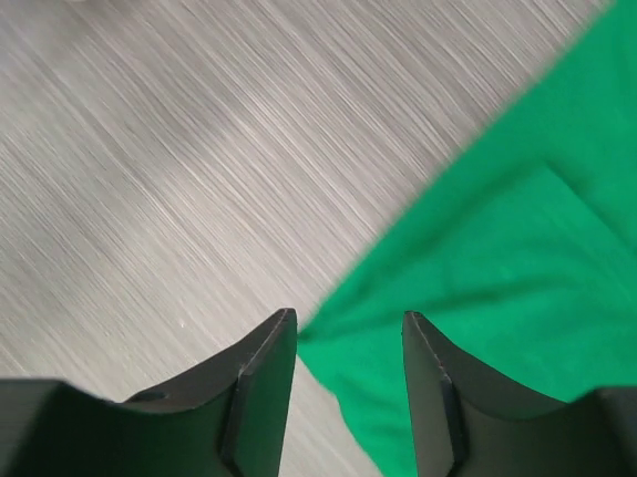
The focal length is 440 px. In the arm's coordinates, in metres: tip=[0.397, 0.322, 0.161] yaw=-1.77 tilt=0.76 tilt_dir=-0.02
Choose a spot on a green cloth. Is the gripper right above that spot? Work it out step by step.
Green cloth: at (552, 253)
Going straight down, the gripper lands at: (385, 268)
Offset right in the picture ~ 0.101 m
Offset up in the picture ~ 0.011 m
Picture right, in the arm's axes = (cos(yaw), sin(yaw)) = (cos(-1.77), sin(-1.77)) = (-0.198, -0.980)
Picture up, in the arm's axes = (-sin(yaw), cos(yaw)) = (0.980, -0.198)
Move = offset right * picture right + offset up * picture up = 0.101 * (-0.198, -0.980) + 0.011 * (0.980, -0.198) = (-0.009, -0.101) m
Goal = tip + move = (0.397, 0.322) + (-0.009, -0.101) = (0.388, 0.221) m
Length of the move = sqrt((-0.009)**2 + (-0.101)**2) = 0.101 m
Lined up (within 0.02 m)? 0.101 >= 0.02, so no
